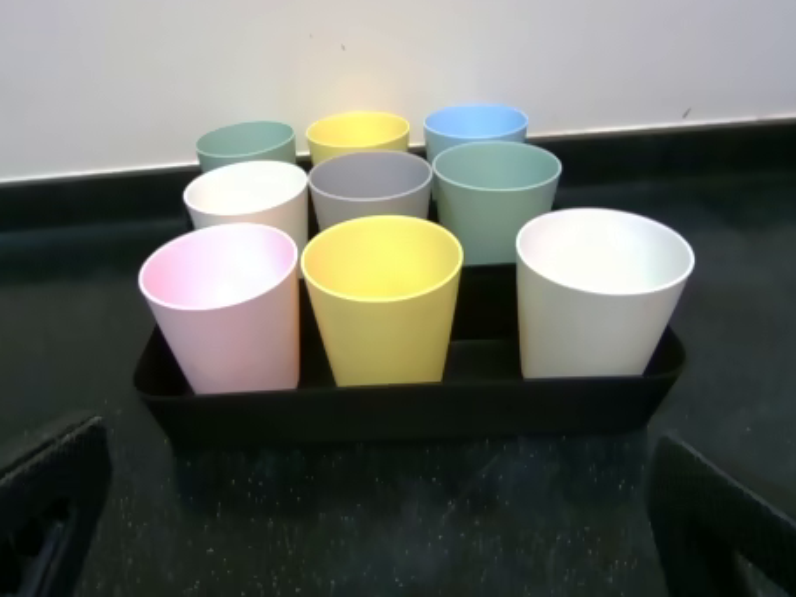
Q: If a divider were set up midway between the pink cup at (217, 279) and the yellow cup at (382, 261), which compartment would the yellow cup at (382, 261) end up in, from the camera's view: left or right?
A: Right.
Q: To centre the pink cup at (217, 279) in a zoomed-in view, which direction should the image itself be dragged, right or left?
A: Right.
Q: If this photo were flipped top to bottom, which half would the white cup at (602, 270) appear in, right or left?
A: Right.
